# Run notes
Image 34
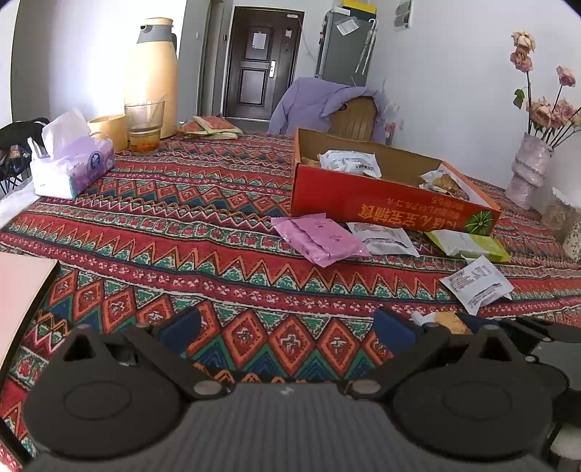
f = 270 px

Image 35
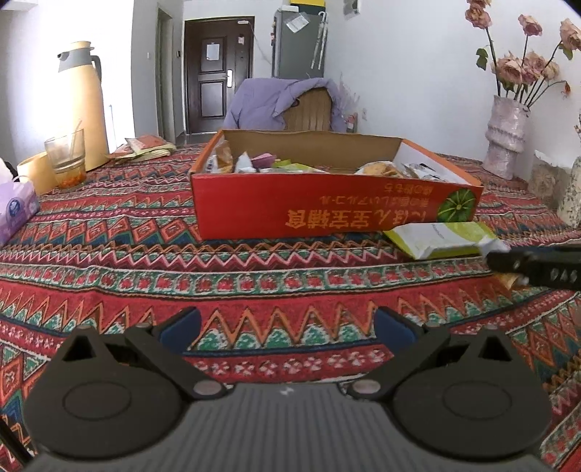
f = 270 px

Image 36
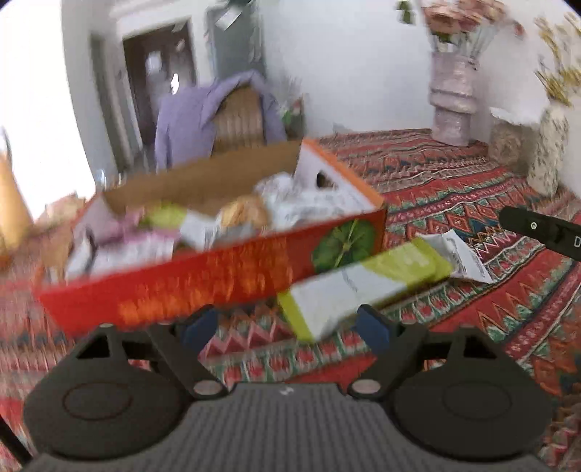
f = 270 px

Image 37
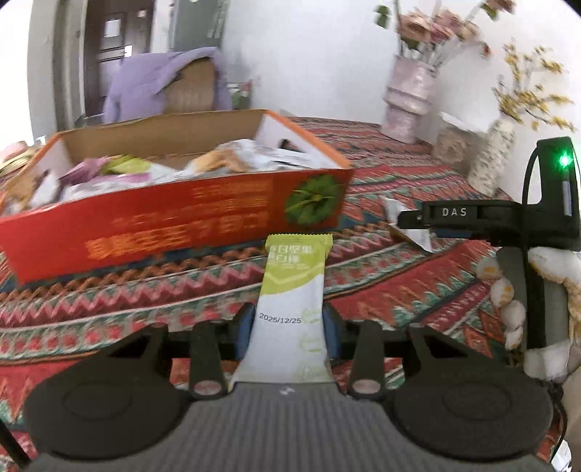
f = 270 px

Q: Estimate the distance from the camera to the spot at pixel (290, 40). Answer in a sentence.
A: Measured from the camera, the spot at pixel (290, 40) is 124.1 cm away.
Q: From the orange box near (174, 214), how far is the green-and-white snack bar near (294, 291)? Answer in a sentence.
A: The vector from the orange box near (174, 214) to the green-and-white snack bar near (294, 291) has a length of 11.3 cm.
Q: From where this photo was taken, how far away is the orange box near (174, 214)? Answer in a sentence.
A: The scene depth at the orange box near (174, 214) is 18.9 cm.
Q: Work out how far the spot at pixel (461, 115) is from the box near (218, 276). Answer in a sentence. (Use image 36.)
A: The spot at pixel (461, 115) and the box near (218, 276) sit about 66.3 cm from each other.
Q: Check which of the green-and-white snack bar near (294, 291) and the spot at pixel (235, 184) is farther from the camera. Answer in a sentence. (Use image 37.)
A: Of the green-and-white snack bar near (294, 291) and the spot at pixel (235, 184), the camera is farther from the spot at pixel (235, 184).
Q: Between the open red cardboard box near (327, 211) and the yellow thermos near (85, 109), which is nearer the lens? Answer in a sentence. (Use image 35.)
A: Between the yellow thermos near (85, 109) and the open red cardboard box near (327, 211), the one that comes first in depth is the open red cardboard box.
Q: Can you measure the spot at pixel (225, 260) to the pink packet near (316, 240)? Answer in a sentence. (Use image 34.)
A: A straight line from the spot at pixel (225, 260) to the pink packet near (316, 240) would be 9.2 cm long.
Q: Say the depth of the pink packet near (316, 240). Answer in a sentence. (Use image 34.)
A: The pink packet near (316, 240) is at a depth of 27.0 cm.
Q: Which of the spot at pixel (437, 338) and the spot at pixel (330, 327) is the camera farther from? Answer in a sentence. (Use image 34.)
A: Of the spot at pixel (437, 338) and the spot at pixel (330, 327), the more remote from the camera is the spot at pixel (330, 327).
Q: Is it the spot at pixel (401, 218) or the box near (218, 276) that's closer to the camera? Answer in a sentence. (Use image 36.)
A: Between the box near (218, 276) and the spot at pixel (401, 218), the nearer to the camera turns out to be the box near (218, 276).
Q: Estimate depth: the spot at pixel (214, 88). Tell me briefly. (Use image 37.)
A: The depth of the spot at pixel (214, 88) is 98.3 cm.
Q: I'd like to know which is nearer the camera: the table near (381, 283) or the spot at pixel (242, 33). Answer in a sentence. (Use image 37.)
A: Comparing the table near (381, 283) and the spot at pixel (242, 33), the smaller distance from the camera belongs to the table near (381, 283).
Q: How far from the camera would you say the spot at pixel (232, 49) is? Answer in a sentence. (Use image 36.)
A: The distance between the camera and the spot at pixel (232, 49) comes out to 231.7 cm.
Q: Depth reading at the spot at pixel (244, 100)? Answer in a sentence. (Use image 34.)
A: The spot at pixel (244, 100) lies at roughly 425.1 cm from the camera.
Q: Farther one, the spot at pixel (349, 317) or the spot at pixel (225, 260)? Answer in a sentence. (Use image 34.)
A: Checking the spot at pixel (349, 317) against the spot at pixel (225, 260), the farther from the camera turns out to be the spot at pixel (225, 260).
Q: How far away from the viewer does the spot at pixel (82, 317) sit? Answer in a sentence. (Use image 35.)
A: The spot at pixel (82, 317) lies at roughly 16.3 cm from the camera.
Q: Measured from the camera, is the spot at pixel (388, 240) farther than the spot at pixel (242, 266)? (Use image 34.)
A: Yes
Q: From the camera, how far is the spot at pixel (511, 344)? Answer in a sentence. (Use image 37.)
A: Relative to the camera, the spot at pixel (511, 344) sits at a depth of 15.0 cm.
